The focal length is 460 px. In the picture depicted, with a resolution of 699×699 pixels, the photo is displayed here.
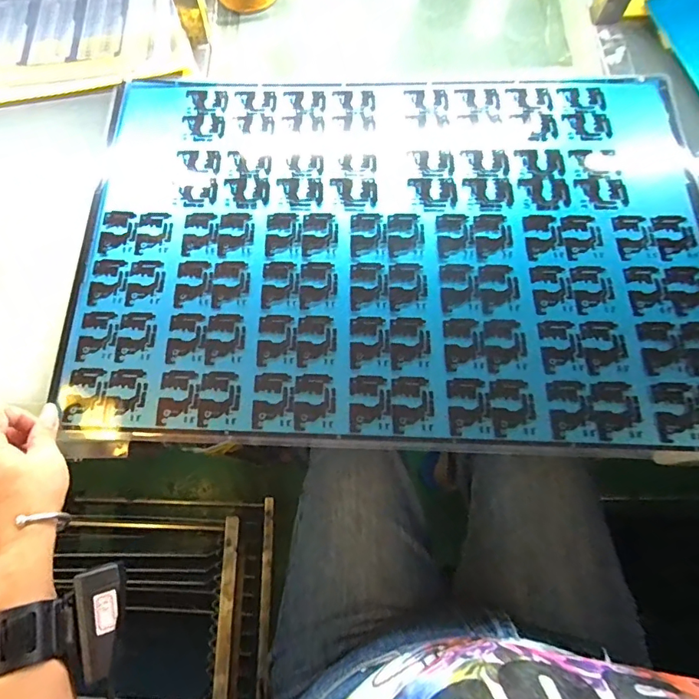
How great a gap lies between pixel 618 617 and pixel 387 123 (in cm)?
56.8

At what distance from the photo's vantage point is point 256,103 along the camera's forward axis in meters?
0.514

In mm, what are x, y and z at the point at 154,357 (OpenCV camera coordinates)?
(-187, 7, 426)

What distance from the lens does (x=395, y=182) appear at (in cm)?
49.2

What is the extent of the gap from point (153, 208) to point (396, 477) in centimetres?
42.4

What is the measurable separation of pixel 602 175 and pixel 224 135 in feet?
1.348

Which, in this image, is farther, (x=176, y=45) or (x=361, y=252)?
(x=176, y=45)

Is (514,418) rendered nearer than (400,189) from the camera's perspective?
Yes

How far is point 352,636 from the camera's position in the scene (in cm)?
47.8

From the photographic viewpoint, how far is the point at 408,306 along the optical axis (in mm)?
457

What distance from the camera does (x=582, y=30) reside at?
54.8 centimetres

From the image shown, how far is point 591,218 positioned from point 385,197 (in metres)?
0.209

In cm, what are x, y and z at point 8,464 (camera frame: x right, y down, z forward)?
(-26.2, 8.8, 33.8)

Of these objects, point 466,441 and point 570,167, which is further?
point 570,167

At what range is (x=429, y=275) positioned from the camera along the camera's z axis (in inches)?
18.25

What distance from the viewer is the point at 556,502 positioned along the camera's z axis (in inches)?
20.96

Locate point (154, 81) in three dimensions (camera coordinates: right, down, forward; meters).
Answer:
(-0.232, -0.319, 0.512)

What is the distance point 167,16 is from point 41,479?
554 millimetres

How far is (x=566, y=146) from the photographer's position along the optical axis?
0.512m

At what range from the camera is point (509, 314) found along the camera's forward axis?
0.458 m

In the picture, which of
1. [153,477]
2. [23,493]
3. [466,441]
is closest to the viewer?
[23,493]

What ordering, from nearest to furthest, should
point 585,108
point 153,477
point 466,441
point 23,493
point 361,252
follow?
point 23,493 → point 466,441 → point 361,252 → point 585,108 → point 153,477

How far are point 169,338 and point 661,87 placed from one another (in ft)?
1.950
